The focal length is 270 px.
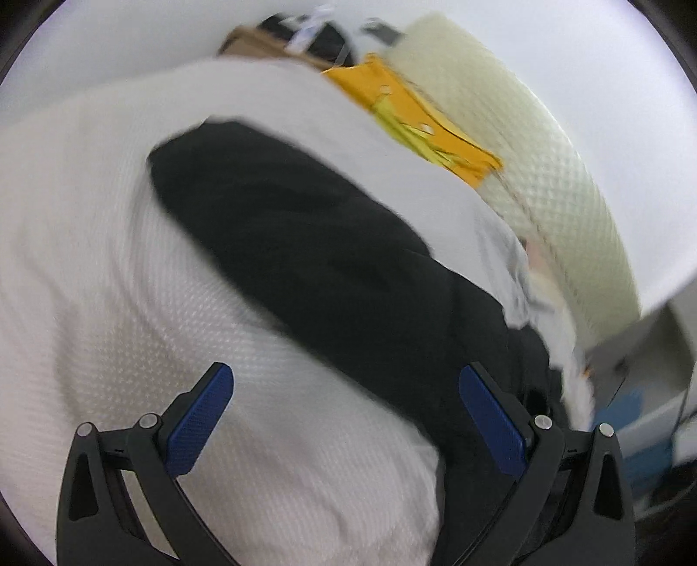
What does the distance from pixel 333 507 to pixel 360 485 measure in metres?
0.031

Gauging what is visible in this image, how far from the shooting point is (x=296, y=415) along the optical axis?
193mm

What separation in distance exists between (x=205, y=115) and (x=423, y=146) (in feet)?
1.829

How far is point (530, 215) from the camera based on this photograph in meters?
0.853

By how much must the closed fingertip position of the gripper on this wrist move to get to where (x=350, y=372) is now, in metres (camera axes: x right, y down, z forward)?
(0.004, 0.038, 0.092)

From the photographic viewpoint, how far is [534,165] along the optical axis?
0.746 meters

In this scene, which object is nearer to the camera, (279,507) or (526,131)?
(279,507)

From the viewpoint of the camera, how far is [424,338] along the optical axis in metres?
0.226

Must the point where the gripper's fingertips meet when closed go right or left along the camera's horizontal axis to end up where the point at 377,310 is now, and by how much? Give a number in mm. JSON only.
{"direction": "right", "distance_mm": 25}

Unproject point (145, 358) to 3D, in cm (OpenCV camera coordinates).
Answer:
(-14.3, 5.1, 14.7)

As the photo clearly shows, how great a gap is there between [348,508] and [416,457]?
8.4 centimetres

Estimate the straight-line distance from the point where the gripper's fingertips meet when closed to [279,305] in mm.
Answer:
91

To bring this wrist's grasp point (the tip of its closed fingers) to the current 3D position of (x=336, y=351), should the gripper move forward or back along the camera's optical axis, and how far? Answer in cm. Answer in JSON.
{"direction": "forward", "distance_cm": 8.3}

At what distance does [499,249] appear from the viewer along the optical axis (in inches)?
20.28

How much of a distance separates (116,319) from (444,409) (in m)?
0.287

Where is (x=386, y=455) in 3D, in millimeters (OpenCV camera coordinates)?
(37, 152, 207)

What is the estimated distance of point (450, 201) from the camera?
0.466 meters

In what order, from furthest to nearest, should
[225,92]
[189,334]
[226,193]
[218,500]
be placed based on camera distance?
[225,92], [226,193], [189,334], [218,500]

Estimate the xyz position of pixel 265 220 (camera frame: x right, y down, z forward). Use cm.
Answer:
(-6.7, -5.6, 21.2)

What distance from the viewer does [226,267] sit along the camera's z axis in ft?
0.652

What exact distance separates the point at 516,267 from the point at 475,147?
1.601ft

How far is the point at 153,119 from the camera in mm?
230

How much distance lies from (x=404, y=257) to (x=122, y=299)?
0.796 feet

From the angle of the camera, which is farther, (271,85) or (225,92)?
(271,85)

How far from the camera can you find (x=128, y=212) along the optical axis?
0.180m

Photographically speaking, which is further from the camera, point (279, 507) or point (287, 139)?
point (287, 139)

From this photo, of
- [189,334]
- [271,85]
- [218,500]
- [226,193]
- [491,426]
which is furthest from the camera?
[271,85]
